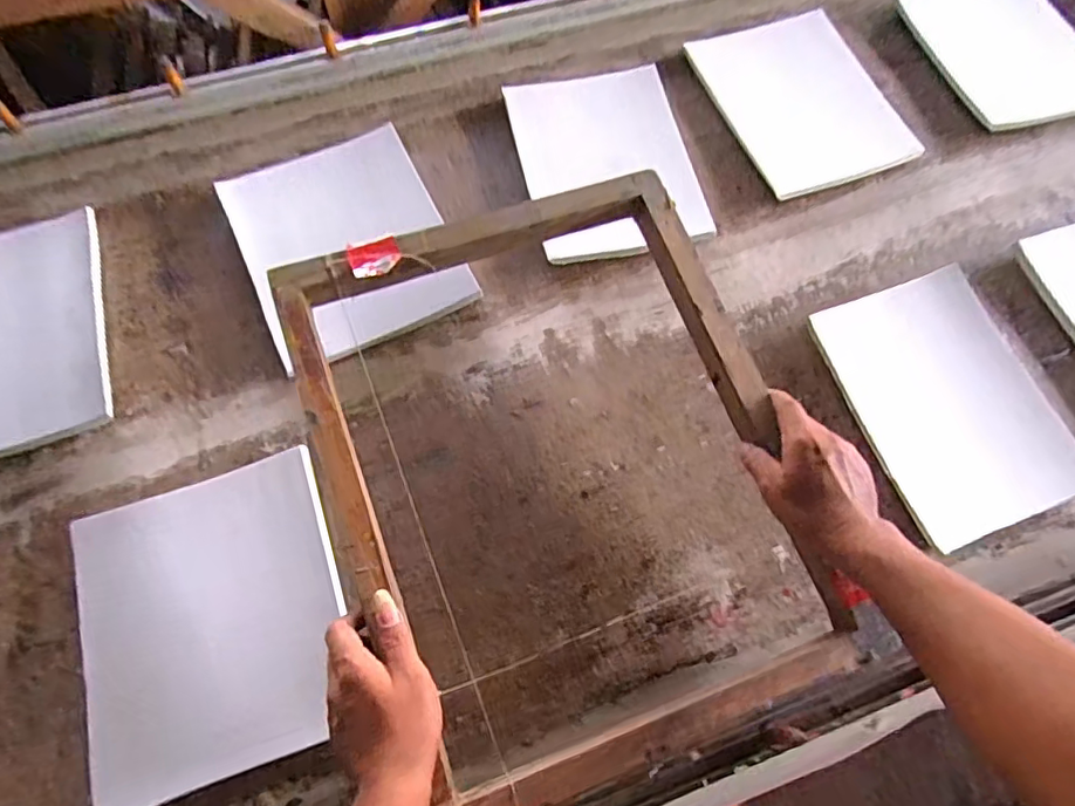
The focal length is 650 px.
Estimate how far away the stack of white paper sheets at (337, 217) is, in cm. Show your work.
Edge pixels: (251, 282), (439, 210)
Actual span ≈ 23.2 cm
Span in the image = sqrt((439 - 251)^2 + (282 - 210)^2) = 201 px
Distance = focal length * actual span / span in the image = 650 * 23.2 / 201 = 75.0 cm
